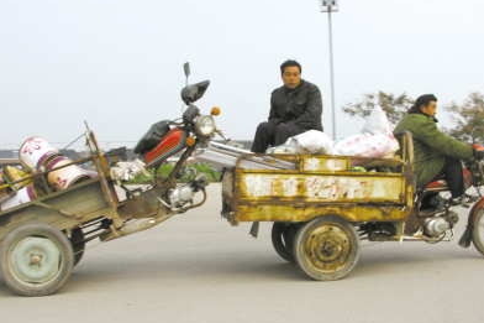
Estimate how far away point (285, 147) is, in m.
5.043
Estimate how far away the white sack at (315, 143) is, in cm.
491.8
